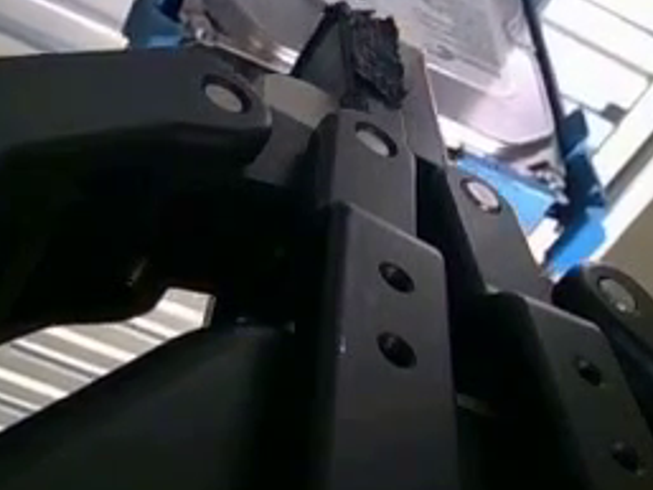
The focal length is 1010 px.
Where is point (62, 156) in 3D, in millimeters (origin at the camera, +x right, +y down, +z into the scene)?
(-23, -8, 89)

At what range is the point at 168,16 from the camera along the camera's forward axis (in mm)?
206

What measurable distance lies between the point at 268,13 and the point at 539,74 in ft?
0.28

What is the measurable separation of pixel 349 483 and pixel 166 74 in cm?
5.3

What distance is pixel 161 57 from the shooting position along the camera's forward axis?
0.353 feet

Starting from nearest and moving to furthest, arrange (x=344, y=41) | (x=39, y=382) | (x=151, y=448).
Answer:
1. (x=151, y=448)
2. (x=344, y=41)
3. (x=39, y=382)

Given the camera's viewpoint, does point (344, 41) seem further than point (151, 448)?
Yes

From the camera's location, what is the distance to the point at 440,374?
0.09 metres

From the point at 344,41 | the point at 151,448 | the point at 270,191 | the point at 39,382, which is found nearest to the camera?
the point at 151,448

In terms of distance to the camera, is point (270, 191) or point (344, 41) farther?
point (344, 41)

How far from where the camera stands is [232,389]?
83 mm

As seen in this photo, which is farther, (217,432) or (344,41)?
(344,41)

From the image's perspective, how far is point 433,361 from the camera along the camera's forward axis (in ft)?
0.28

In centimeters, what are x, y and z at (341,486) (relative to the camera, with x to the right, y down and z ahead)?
(0.1, 1.6, 6.9)

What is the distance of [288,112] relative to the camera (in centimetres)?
12.4

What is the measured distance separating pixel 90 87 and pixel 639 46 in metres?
0.32

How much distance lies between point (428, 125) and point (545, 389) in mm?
55

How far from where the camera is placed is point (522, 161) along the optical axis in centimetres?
23.2

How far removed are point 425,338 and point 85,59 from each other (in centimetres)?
4.4

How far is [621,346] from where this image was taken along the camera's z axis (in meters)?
0.11

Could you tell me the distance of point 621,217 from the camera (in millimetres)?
428

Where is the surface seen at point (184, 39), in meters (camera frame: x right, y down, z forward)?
(-0.029, -0.043, 0.204)
